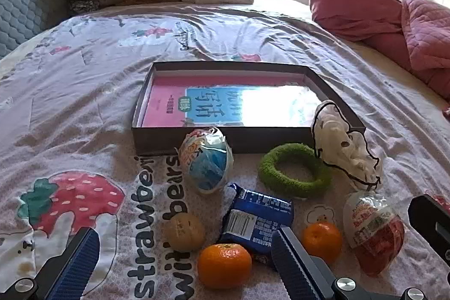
If a scanner read this picture from top to bottom, which of the white scrunchie or the blue snack packet at <256, 218> would get scanned last? -> the blue snack packet
After an up-down flip of the picture, where would the blue snack packet at <256, 218> sit relative to the white scrunchie: right or left? -> left
Suppose the camera faces due south. Is the blue snack packet at <256, 218> on the east or west side of the brown nut at <185, 231>? -> west
If you edit the photo so the white scrunchie and the blue-white wrapped egg at <207, 160> trade places, would the blue-white wrapped egg at <207, 160> then be on the left or right of the white scrunchie? -> right
Suppose a camera move to centre the red wrapped egg at <377, 235> is too large. Which side of centre will the red wrapped egg at <377, 235> end up on, left or right? -> left
Which would survive longer if the image were gradually cropped from the right: the red wrapped egg at <377, 235> or the brown nut at <185, 231>? -> the brown nut
